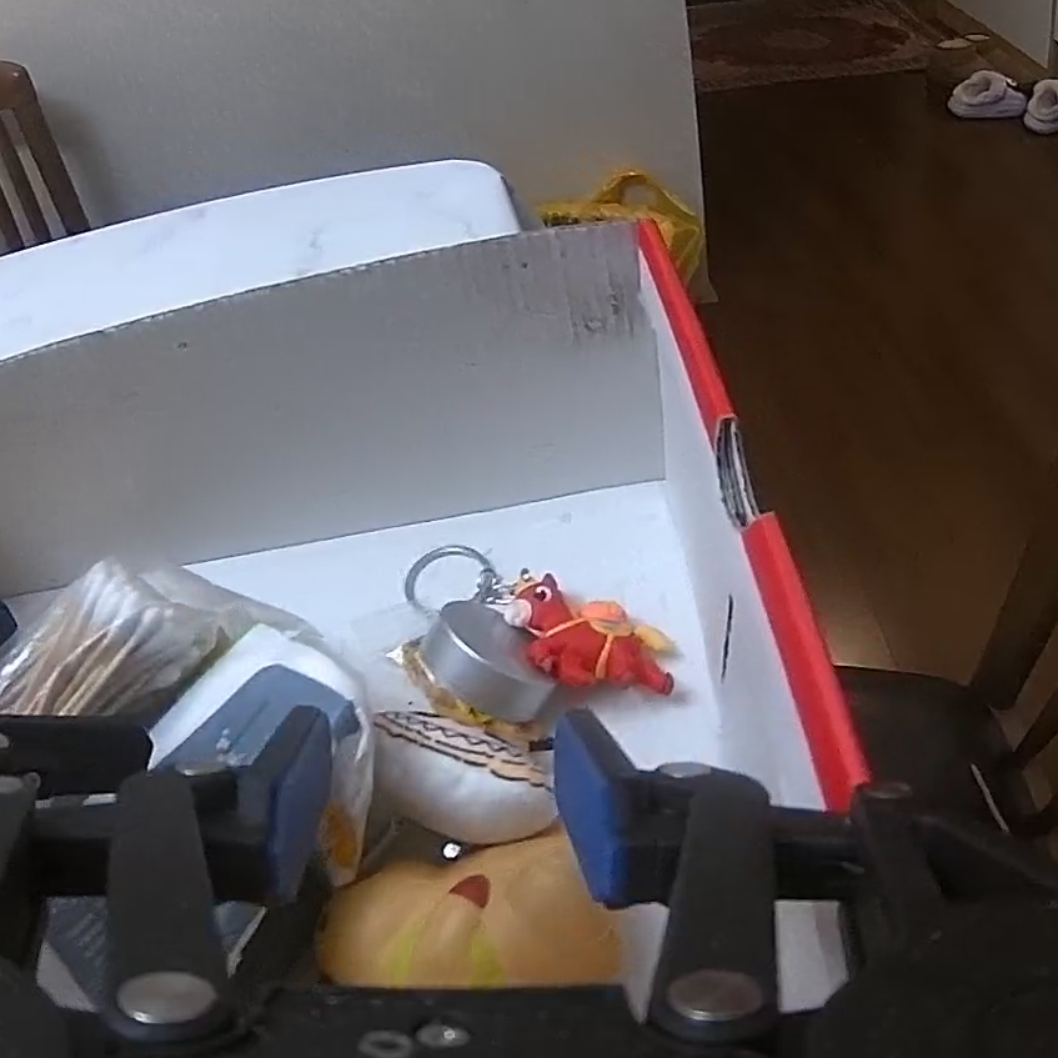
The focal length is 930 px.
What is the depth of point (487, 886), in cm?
19.4
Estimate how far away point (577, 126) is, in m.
1.227
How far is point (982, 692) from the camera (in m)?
0.567
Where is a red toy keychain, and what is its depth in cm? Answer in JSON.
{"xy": [592, 642], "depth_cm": 26.4}
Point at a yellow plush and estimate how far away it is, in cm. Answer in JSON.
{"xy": [496, 918], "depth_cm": 18.7}
